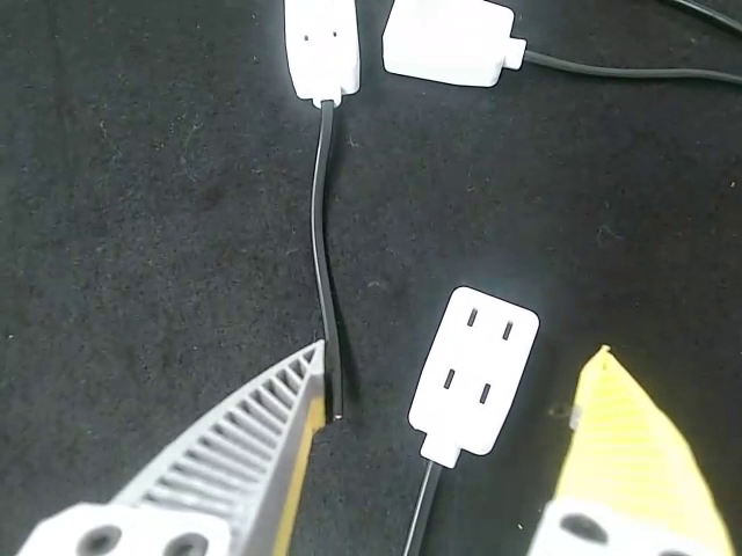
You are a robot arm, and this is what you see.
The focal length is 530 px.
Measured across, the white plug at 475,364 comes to 1.1 inches.
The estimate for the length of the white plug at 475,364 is 2.2 inches.
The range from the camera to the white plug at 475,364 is 6.5 inches.
